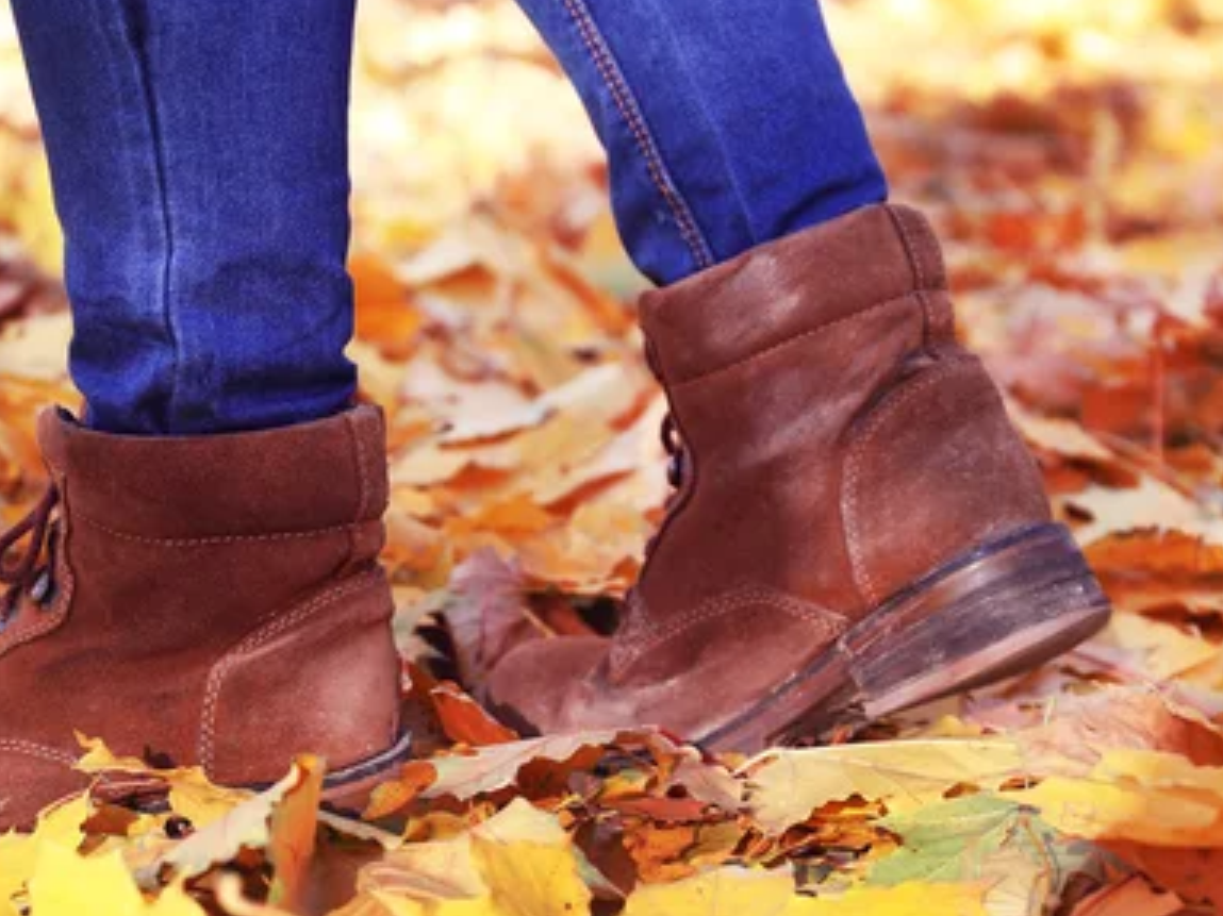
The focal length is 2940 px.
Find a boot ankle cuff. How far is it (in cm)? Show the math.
Position in the image: (221, 477)
Edge pixels: (55, 477), (384, 477)
Apparent span = 384 - 55 = 329 px
Physical span ≈ 12.8 cm
Distance = focal length * physical span / apparent span = 2940 * 12.8 / 329 = 114.4 cm
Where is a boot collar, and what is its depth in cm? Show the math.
Position in the image: (793, 292)
Edge pixels: (646, 336), (937, 247)
Apparent span = sqrt((937 - 646)^2 + (336 - 247)^2) = 304 px
Physical span ≈ 12.4 cm
Distance = focal length * physical span / apparent span = 2940 * 12.4 / 304 = 119.9 cm
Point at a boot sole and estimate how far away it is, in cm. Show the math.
Position in the image: (934, 639)
Edge pixels: (704, 748), (1090, 569)
Apparent span = sqrt((1090 - 704)^2 + (748 - 569)^2) = 425 px
Physical span ≈ 17.4 cm
Distance = focal length * physical span / apparent span = 2940 * 17.4 / 425 = 120.4 cm
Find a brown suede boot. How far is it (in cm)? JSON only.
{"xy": [164, 620], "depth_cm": 117.3}
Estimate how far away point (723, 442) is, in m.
1.24
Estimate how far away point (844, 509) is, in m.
1.22
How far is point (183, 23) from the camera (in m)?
1.08
